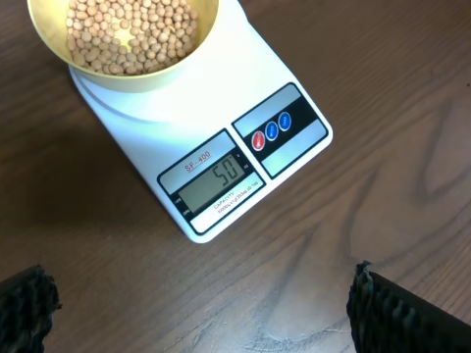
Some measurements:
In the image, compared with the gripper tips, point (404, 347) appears lower.
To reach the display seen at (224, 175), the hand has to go right.
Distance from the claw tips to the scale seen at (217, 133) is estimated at 16.7 centimeters.
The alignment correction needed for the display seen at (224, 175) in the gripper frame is 1.4 centimeters to the right and 3.4 centimeters down.
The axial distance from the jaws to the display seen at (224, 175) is 15.0 centimeters.
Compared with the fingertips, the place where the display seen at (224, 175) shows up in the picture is higher.
